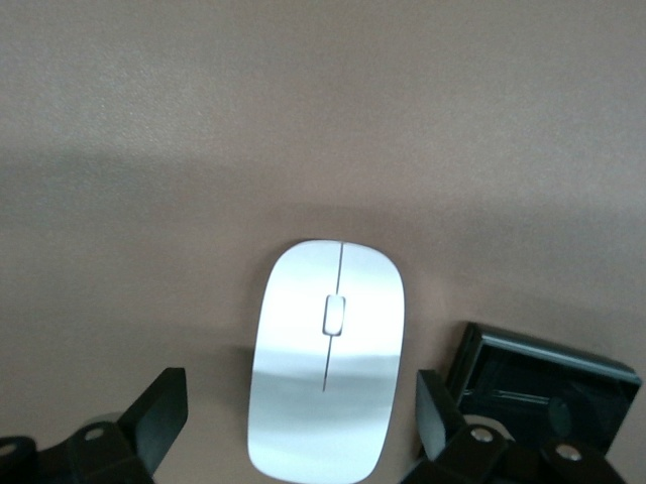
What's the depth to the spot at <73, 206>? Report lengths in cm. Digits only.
16.2
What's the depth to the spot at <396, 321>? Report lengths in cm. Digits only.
14.7
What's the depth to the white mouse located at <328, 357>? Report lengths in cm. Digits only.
14.7
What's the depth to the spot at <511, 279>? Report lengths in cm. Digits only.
16.7
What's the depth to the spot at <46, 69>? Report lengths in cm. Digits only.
15.3
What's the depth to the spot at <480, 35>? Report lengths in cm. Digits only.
15.1
